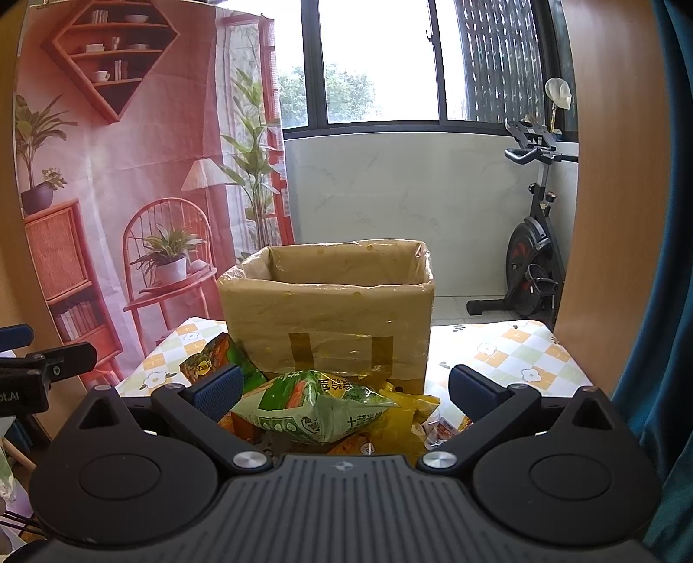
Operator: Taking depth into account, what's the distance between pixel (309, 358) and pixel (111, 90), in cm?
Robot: 112.0 centimeters.
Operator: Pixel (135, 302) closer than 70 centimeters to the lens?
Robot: No.
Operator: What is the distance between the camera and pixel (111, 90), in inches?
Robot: 28.8 inches.
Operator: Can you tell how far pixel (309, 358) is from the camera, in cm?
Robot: 43.5 centimeters.
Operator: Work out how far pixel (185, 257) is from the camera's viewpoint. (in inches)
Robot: 45.9 inches.
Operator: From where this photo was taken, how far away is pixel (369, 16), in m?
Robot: 1.419 meters.
